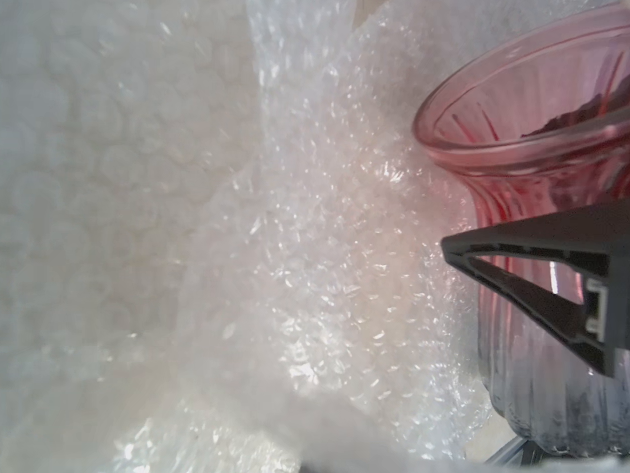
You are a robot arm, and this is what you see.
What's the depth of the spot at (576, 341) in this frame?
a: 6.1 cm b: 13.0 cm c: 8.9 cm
b
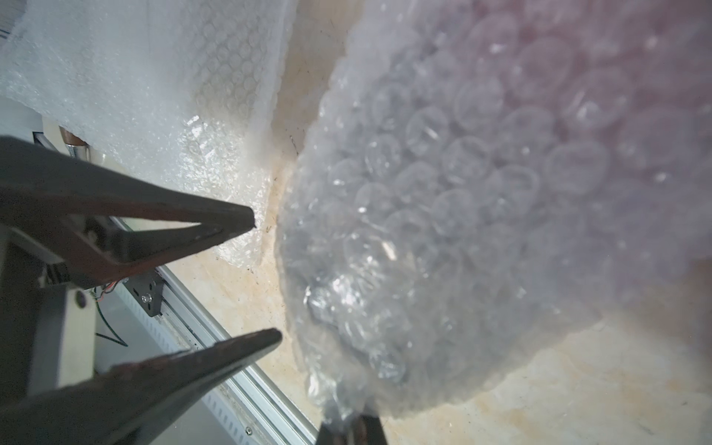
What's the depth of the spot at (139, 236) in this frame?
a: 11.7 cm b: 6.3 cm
a
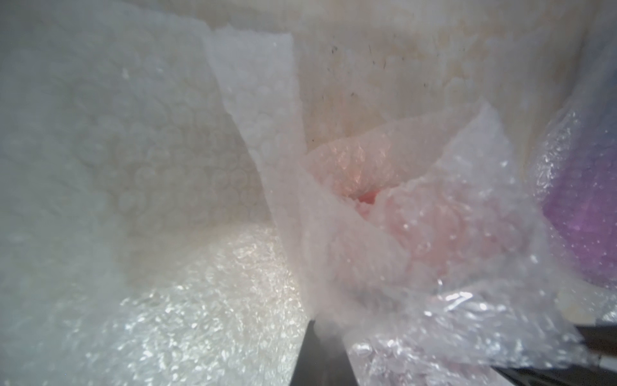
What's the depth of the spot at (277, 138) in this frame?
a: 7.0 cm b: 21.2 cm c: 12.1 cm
c
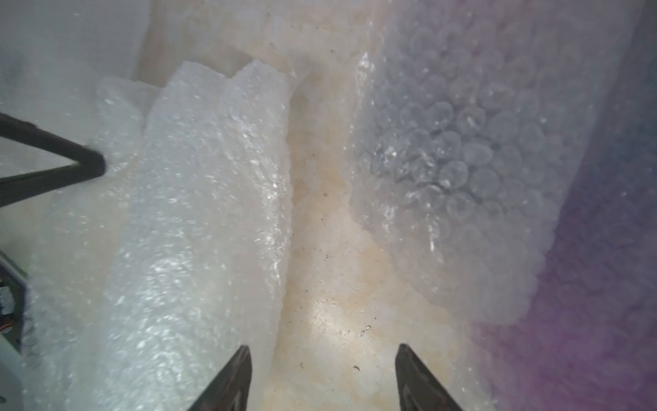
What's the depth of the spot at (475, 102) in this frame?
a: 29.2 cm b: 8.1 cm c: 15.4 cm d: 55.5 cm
b
